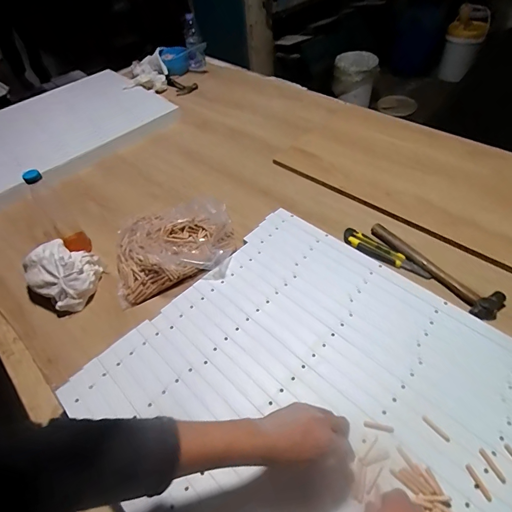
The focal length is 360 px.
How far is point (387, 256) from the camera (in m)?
0.738
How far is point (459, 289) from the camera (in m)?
0.700
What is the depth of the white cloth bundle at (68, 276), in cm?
73.4
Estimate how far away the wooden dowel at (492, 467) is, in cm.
44.9
